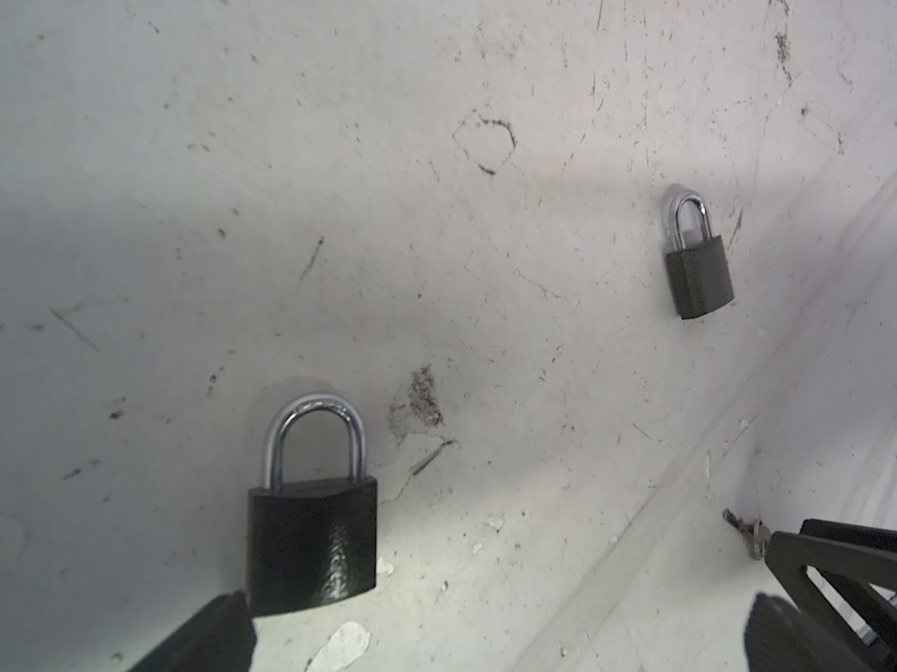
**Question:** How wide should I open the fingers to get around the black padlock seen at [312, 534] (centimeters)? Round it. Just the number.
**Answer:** 3

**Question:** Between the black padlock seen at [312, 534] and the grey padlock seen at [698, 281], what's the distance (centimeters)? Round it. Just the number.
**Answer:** 17

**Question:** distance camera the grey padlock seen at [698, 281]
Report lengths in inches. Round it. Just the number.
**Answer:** 9

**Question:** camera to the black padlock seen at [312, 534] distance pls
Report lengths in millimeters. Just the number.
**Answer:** 128

